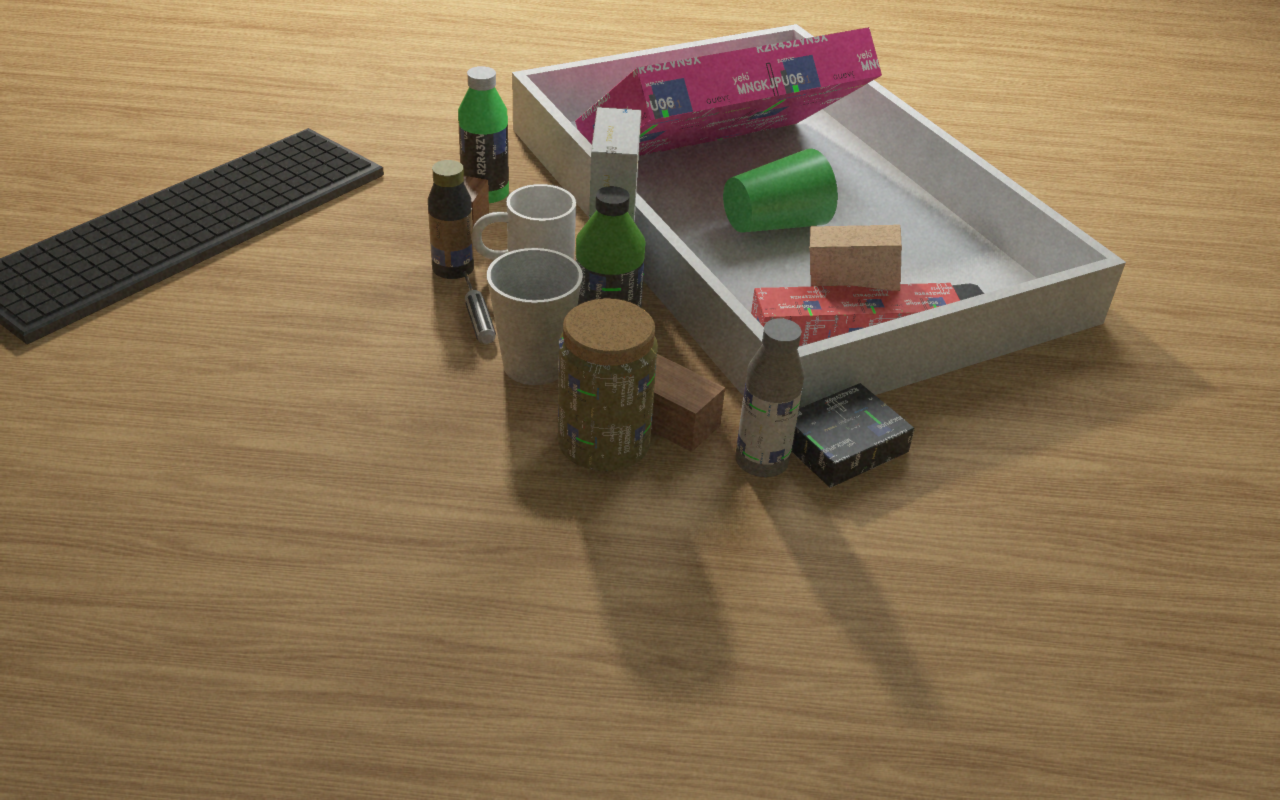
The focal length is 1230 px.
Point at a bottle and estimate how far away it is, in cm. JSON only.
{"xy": [771, 401], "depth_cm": 100.2}
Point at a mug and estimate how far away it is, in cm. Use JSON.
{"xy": [533, 229], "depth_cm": 121.4}
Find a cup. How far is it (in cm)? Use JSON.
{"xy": [532, 319], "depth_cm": 107.4}
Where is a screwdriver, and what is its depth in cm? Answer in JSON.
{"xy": [479, 315], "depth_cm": 118.3}
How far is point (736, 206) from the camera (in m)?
1.313
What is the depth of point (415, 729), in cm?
84.6
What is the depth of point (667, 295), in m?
1.230
